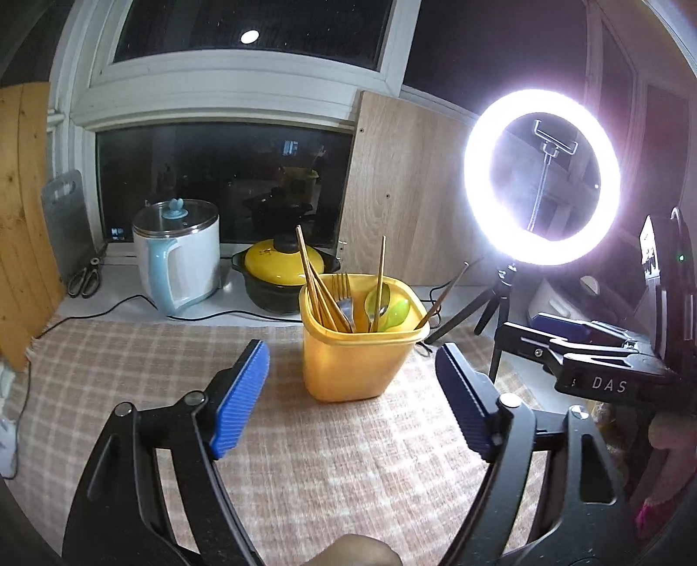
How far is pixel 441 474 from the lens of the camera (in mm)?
254

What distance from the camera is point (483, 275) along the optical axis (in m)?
0.713

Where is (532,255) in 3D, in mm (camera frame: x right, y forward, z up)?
(272, 333, 30)

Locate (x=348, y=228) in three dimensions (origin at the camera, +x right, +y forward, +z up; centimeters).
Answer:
(-0.2, 53.5, 9.5)

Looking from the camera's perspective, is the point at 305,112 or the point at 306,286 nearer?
the point at 306,286

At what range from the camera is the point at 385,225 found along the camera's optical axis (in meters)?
0.555

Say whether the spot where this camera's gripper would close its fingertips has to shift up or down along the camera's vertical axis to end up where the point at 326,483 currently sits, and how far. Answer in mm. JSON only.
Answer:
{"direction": "down", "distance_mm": 196}

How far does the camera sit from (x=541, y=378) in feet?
1.386

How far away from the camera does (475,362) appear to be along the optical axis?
0.446 m

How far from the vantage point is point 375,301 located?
0.365 metres

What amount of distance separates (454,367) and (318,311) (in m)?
0.240

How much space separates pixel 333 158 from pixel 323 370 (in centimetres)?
45.4

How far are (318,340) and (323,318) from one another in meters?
0.072

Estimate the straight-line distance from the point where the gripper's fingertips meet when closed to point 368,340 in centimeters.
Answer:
13.2

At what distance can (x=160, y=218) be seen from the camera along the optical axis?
367 millimetres

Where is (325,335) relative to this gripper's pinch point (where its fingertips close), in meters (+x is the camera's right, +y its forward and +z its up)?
(-0.023, 0.122, -0.023)

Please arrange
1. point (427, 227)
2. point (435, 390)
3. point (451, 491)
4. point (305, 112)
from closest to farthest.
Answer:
point (451, 491) < point (435, 390) < point (305, 112) < point (427, 227)

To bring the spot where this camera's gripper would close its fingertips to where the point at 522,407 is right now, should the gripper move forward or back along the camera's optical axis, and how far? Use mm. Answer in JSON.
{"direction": "back", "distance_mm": 68}

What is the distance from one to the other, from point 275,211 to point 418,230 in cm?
33.0

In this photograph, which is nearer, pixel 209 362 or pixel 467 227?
pixel 209 362

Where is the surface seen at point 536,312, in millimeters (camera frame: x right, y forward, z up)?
(462, 546, -92)

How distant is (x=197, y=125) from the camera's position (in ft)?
1.397

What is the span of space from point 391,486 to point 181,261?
1.413 ft

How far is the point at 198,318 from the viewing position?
1.323ft

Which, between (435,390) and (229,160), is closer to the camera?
(435,390)

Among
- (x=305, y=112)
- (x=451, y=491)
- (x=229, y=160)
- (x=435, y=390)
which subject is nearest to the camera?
(x=451, y=491)

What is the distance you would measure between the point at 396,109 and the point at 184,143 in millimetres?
443
